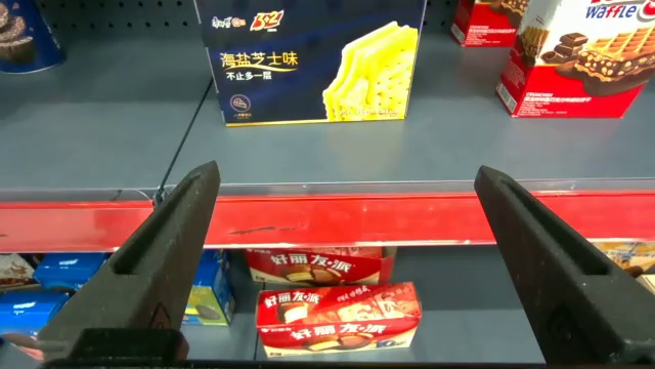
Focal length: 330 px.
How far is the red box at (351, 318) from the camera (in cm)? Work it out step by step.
True size ≈ 24.1 cm
Endpoints: (257, 324), (420, 314)
Size in the image = √((420 - 257)² + (324 - 314)²) = 163 px
Depth = focal length × true size / size in the image = 330 × 24.1 / 163 = 48.8 cm
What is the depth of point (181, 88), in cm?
34.5
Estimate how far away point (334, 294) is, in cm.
51.0
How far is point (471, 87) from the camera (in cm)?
34.6
